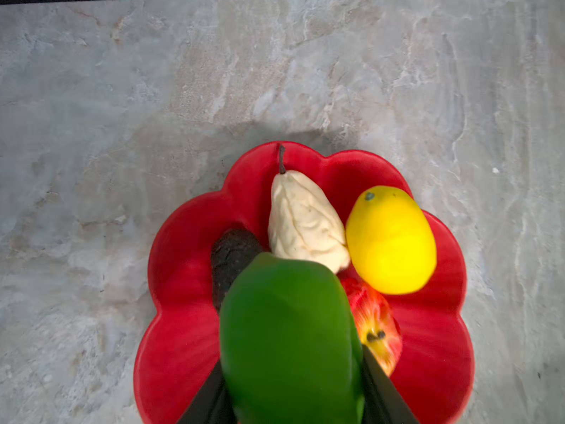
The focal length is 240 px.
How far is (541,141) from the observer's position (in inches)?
11.55

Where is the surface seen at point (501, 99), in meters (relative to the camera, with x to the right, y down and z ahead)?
(0.284, -0.136, 0.298)

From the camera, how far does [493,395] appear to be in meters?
0.22

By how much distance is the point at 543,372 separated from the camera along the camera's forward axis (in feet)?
0.77

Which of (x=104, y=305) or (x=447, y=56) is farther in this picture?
(x=447, y=56)

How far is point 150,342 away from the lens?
156 mm

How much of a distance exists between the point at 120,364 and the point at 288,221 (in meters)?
0.17

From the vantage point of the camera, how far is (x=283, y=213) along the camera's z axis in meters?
0.17

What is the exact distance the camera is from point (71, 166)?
0.22m

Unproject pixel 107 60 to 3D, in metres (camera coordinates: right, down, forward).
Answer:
(-0.168, -0.137, 0.243)

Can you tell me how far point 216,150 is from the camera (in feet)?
0.78

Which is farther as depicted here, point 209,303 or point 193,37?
point 193,37

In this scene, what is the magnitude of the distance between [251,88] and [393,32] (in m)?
0.20

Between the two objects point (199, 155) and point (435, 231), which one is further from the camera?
point (199, 155)

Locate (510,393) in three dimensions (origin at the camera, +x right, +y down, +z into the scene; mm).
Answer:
(234, 173, 227)

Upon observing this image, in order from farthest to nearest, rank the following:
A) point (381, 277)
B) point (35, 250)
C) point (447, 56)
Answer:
1. point (447, 56)
2. point (35, 250)
3. point (381, 277)

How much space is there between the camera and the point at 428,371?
7.35 inches

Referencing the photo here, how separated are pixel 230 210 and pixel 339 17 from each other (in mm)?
263

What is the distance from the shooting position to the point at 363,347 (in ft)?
0.28

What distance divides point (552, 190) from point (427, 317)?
25.2 centimetres

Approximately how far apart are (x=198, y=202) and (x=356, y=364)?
143 millimetres

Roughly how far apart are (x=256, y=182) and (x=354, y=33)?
22.7 centimetres

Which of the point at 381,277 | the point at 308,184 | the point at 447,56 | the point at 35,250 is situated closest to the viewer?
the point at 381,277
